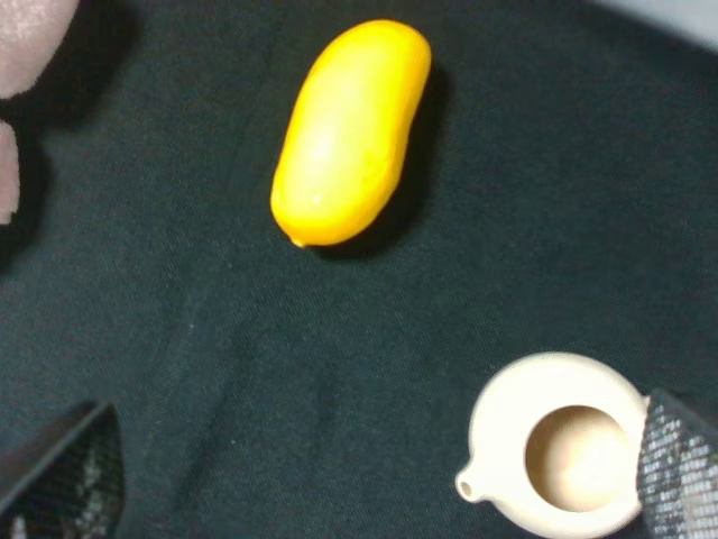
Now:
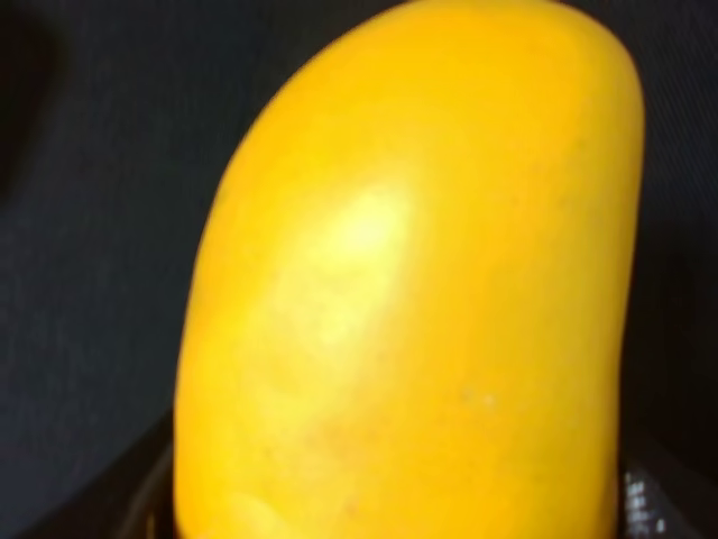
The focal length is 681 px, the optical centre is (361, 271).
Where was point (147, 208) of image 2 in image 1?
[187, 135]
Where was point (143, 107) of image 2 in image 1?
[191, 65]
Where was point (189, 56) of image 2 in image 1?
[227, 34]
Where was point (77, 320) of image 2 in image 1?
[127, 213]
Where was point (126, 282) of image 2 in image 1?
[166, 187]
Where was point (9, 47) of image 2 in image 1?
[101, 20]
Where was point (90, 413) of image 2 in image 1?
[128, 283]
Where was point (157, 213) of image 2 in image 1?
[194, 139]
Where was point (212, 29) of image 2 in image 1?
[244, 18]
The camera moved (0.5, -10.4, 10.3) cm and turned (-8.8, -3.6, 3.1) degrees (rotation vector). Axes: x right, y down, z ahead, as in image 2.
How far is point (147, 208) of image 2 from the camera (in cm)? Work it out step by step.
In image 1: (187, 135)
Lens distortion: small
Corrected for the turn = (187, 135) rotated by (8.8, 3.6, -3.1) degrees = (215, 34)
Shift in y = 34 - 208 = -174 px
Pixels from centre = 34 - 271 = -237 px
Depth = (focal length × move down - pixels from centre × move ahead) / shift = (681 × (-10.4) - (-237) × 10.3) / (-174) = (-7082.4 - (-2441.1)) / (-174) = -4641.3 / (-174) = 26.7 cm
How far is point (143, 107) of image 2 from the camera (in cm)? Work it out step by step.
In image 1: (191, 65)
Lens distortion: small
Corrected for the turn = (191, 65) rotated by (8.8, 3.6, -3.1) degrees = (213, -43)
Shift in y = -43 - 107 = -150 px
Pixels from centre = -43 - 271 = -314 px
Depth = (focal length × move down - pixels from centre × move ahead) / shift = (681 × (-10.4) - (-314) × 10.3) / (-150) = (-7082.4 - (-3234.2)) / (-150) = -3848.2 / (-150) = 25.7 cm
